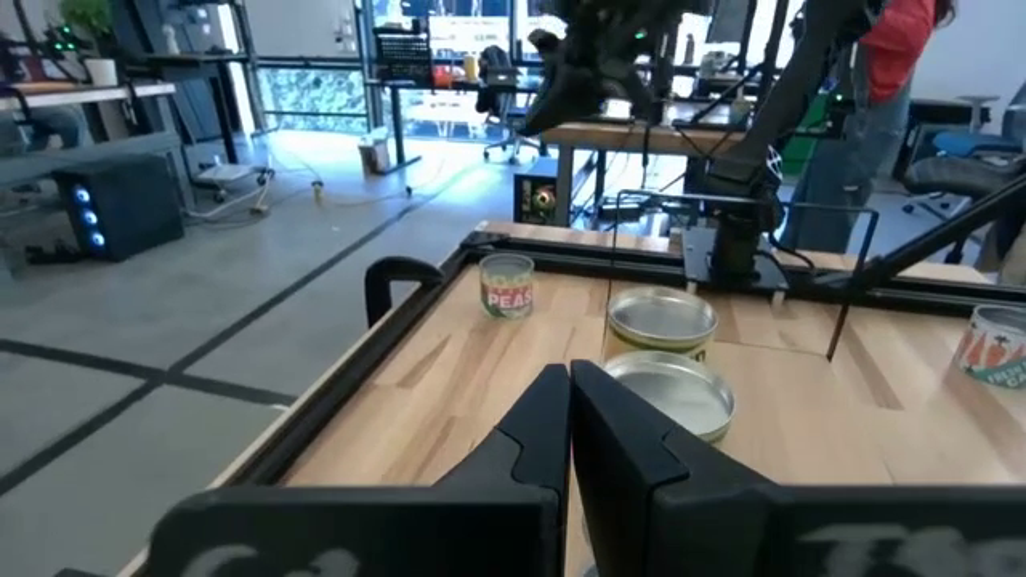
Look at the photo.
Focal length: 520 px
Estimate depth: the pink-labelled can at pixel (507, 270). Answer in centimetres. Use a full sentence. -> The camera is separated from the pink-labelled can at pixel (507, 270) by 60.7 centimetres.
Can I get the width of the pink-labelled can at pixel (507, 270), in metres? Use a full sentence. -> A gripper closing on the pink-labelled can at pixel (507, 270) needs an opening of about 0.060 metres.
